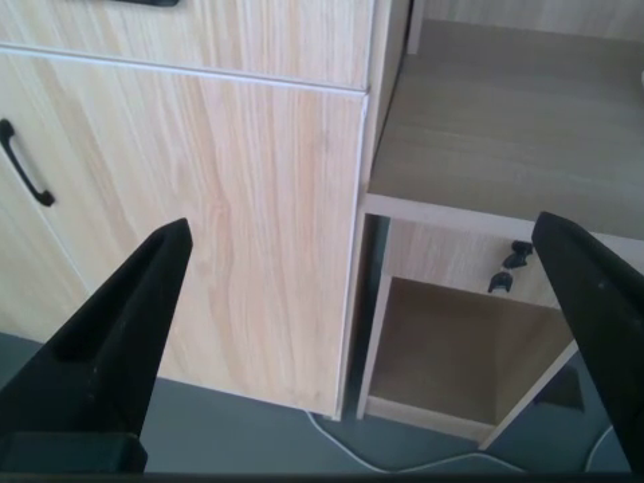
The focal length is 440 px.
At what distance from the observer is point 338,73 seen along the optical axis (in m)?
0.37

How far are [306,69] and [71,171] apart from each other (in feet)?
1.14

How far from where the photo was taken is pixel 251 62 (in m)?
0.39

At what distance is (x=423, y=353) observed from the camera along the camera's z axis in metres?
0.97

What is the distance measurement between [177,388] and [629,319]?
1.09 metres

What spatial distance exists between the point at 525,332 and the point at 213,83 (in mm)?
702

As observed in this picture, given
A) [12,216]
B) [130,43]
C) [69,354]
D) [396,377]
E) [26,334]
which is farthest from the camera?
[26,334]

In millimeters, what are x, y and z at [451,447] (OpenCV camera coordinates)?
(285, 457, 977)

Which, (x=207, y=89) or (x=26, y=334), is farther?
(x=26, y=334)

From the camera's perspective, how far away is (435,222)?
18.26 inches

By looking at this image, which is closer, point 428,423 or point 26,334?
point 428,423

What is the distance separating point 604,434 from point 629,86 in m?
0.78

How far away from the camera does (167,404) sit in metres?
1.02

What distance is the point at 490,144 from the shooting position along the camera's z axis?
52.6 cm

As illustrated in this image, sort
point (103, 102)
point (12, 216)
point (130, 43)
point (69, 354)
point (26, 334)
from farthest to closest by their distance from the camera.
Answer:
point (26, 334)
point (12, 216)
point (103, 102)
point (130, 43)
point (69, 354)

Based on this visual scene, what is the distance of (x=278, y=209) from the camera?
1.680 ft

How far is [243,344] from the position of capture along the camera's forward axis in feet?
2.58

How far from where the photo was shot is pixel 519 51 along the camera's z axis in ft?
2.27

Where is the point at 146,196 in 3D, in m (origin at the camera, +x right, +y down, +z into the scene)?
(-0.218, -0.055, 0.548)

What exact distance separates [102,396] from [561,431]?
1164 millimetres

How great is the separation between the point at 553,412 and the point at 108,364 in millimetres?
1170

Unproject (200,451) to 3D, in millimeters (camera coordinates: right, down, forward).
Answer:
(-270, 464, 965)
